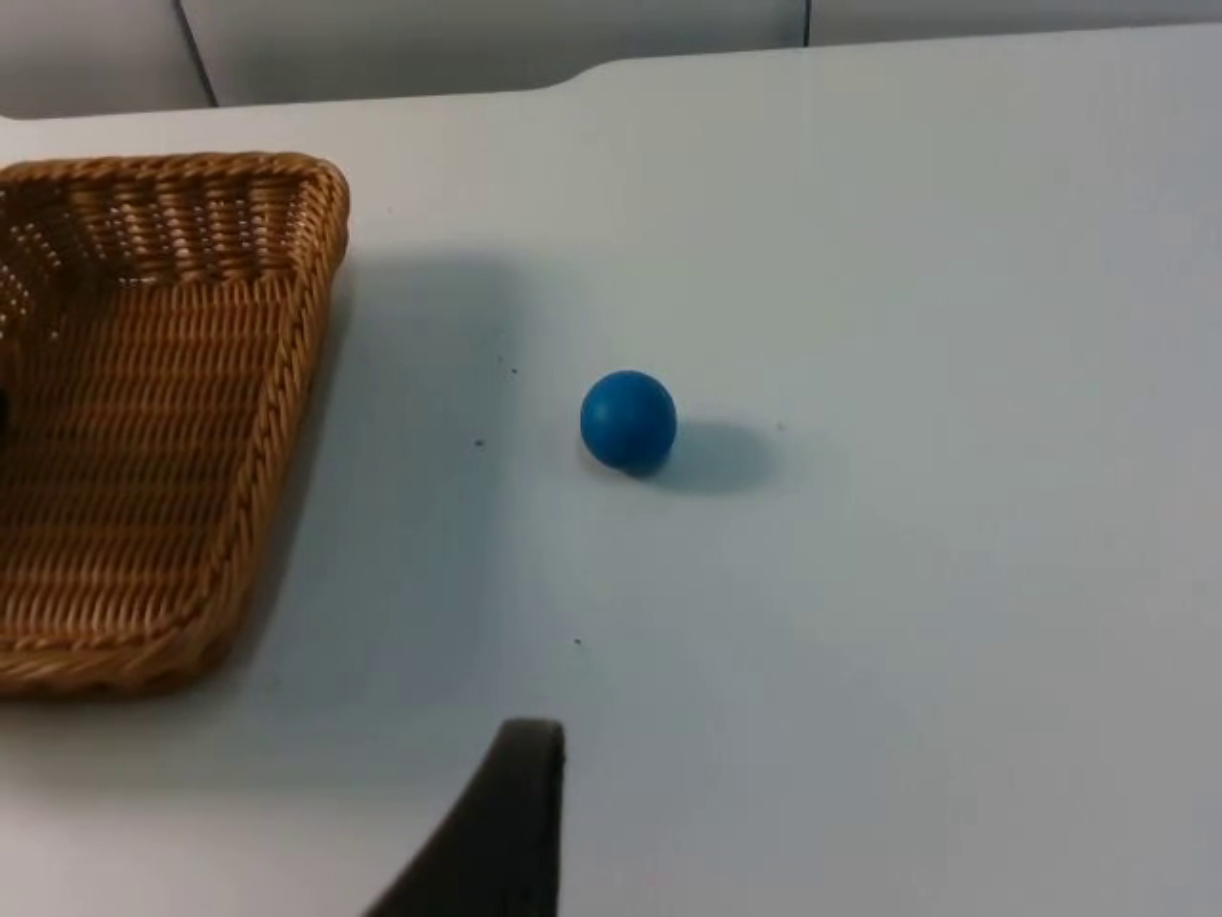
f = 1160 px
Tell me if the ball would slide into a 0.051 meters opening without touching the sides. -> Yep.
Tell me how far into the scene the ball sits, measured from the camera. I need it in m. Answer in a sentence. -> From the viewpoint of this photo, the ball is 0.462 meters away.
